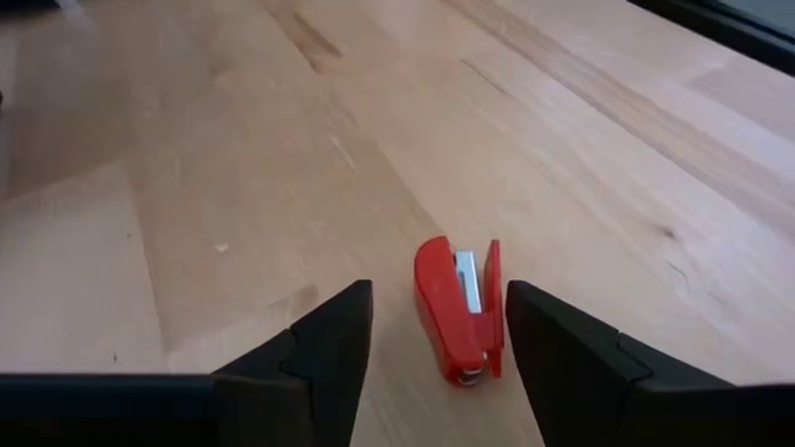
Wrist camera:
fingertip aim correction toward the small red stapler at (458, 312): right by 5 millimeters / down by 3 millimeters
